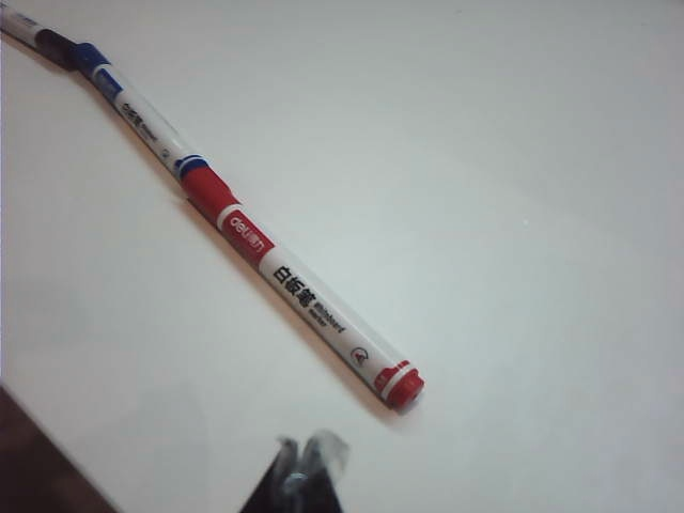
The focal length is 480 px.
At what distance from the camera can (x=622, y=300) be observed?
21.7 cm

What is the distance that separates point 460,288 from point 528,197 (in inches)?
3.08

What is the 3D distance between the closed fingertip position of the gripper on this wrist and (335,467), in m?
0.071

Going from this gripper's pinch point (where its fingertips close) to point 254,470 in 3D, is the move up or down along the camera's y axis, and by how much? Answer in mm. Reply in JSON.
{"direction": "down", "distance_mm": 32}

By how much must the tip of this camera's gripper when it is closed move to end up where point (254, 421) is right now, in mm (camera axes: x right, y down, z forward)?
(-23, 20, 70)

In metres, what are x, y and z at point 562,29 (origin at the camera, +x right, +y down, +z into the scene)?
(0.175, -0.184, 0.398)

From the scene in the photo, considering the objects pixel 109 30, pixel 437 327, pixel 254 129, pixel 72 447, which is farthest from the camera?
pixel 109 30

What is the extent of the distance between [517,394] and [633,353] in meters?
0.057

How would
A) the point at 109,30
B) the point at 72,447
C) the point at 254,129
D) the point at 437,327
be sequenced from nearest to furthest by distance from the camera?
the point at 72,447, the point at 437,327, the point at 254,129, the point at 109,30

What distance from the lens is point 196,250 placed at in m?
0.214

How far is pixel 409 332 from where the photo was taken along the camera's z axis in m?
0.196

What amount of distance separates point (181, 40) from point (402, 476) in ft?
1.021

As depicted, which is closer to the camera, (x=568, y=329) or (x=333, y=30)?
(x=568, y=329)

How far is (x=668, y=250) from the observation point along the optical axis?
0.240 meters

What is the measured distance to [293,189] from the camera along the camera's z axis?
24.6 centimetres

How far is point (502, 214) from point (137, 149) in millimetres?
192

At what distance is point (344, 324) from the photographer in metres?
0.180

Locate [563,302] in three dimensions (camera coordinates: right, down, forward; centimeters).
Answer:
(9.4, 2.1, 21.3)

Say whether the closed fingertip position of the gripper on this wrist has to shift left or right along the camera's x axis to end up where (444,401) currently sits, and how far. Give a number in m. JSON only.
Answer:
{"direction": "right", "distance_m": 0.044}

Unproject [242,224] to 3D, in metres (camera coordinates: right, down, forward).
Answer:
(-0.045, -0.013, 0.207)

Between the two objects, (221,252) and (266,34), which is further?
(266,34)

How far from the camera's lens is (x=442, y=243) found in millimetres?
230

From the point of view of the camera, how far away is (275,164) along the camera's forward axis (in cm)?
25.8

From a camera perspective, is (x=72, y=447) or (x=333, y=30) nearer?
(x=72, y=447)

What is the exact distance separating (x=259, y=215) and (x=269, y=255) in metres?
0.042

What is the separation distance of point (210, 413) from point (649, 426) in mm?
158

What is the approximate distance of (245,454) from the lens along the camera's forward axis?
0.520 feet
